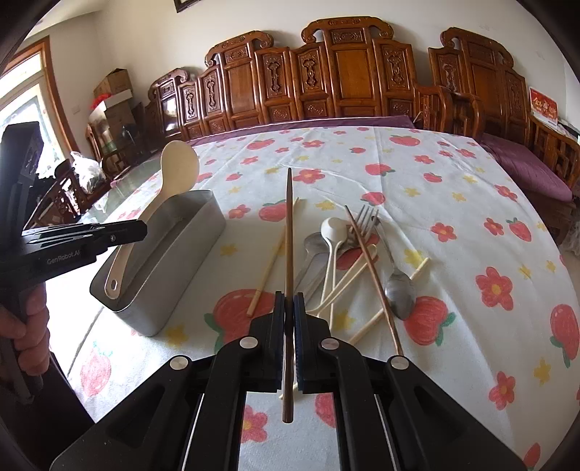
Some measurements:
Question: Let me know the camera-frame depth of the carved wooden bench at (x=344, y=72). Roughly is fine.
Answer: 92 centimetres.

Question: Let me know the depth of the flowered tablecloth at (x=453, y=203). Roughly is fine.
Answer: 26 centimetres.

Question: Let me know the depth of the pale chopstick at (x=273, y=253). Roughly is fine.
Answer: 25 centimetres.

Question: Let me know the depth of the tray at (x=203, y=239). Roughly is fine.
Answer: 27 centimetres.

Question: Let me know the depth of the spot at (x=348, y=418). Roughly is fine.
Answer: 5 centimetres.

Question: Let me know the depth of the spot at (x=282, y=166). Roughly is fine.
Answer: 43 centimetres.

